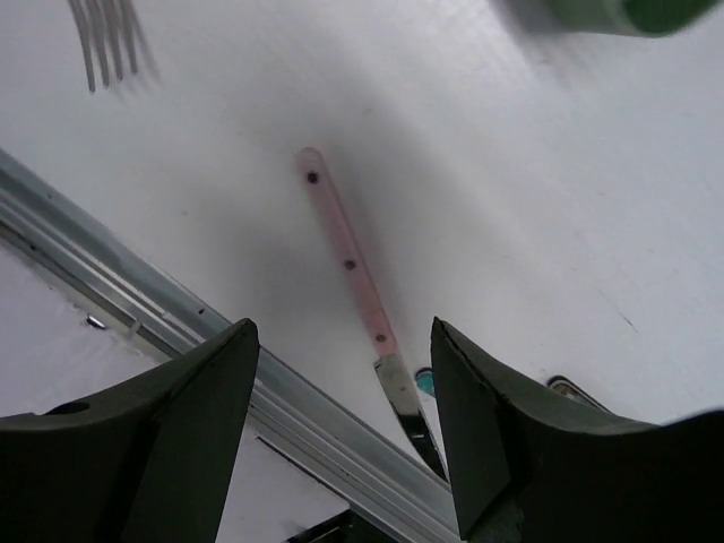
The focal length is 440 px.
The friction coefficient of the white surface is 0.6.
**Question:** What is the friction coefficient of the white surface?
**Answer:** The friction coefficient of the white surface is 0.6.

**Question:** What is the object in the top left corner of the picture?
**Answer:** A metal fork

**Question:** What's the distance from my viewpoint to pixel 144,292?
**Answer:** It's about 25.8 cm away.

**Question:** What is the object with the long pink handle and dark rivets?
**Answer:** It is a knife with a metal blade.

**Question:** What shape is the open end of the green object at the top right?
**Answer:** Round

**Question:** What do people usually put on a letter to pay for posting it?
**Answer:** A postage stamp

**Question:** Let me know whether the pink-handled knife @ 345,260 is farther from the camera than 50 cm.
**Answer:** no

